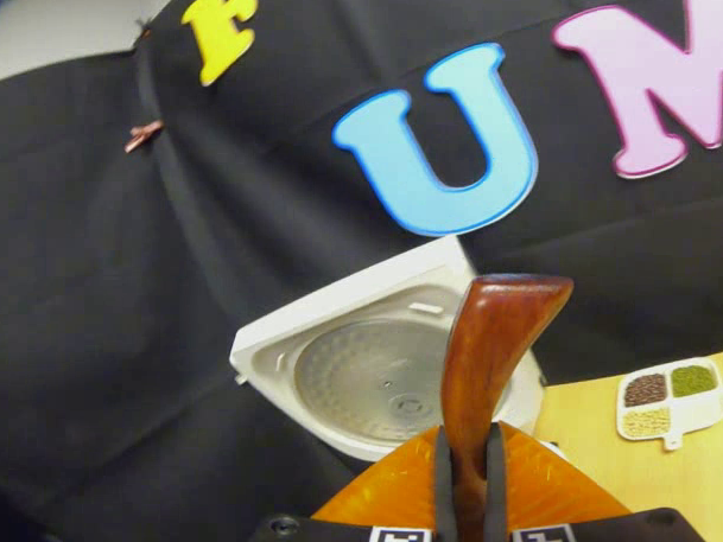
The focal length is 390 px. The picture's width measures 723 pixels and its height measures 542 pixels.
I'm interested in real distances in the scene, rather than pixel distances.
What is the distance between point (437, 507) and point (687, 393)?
0.527 meters

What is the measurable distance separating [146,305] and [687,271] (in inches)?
46.85

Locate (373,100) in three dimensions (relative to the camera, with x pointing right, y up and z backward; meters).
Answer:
(0.004, 0.324, -0.589)

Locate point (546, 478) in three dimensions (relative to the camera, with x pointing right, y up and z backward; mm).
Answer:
(48, -70, -86)

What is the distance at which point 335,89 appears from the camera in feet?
1.993

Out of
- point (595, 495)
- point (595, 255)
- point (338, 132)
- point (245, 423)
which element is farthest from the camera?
point (245, 423)

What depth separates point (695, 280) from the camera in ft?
1.452

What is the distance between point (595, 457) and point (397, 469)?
0.470 m

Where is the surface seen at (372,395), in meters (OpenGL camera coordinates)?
(0.005, -0.137, -0.355)

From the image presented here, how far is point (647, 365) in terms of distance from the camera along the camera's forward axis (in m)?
0.550

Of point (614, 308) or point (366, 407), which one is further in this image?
point (614, 308)

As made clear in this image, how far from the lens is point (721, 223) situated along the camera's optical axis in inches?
15.07

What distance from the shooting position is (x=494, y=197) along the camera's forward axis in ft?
1.873

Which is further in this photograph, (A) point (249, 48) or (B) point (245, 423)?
(B) point (245, 423)

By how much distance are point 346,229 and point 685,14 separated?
731 mm

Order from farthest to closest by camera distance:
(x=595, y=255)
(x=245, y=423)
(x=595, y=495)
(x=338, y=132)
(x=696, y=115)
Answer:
(x=245, y=423)
(x=338, y=132)
(x=595, y=255)
(x=696, y=115)
(x=595, y=495)

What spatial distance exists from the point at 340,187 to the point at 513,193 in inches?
12.26

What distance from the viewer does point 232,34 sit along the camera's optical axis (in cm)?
63.4

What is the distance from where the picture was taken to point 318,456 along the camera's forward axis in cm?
98.4

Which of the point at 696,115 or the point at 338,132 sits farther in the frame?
the point at 338,132

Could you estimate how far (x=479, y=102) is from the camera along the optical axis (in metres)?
0.513

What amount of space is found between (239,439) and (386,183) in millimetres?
867

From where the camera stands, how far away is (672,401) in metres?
0.372
